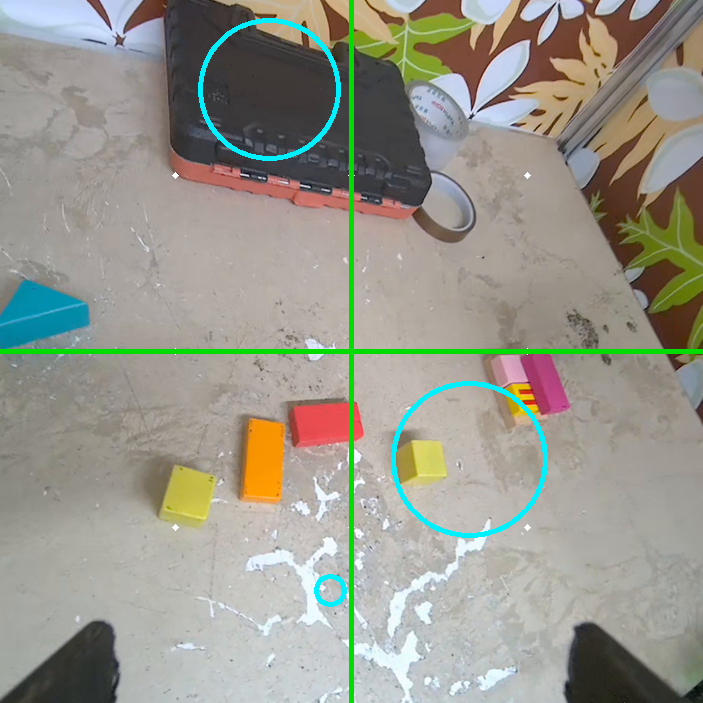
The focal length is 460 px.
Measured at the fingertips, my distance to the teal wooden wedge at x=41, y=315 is 312 mm.
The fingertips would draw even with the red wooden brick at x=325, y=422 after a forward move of 269 mm.
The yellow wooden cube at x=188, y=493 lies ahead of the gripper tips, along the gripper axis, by 183 mm.
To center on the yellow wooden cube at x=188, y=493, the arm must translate left.
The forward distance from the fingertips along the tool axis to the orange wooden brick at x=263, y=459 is 230 mm.
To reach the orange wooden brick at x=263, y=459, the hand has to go left.
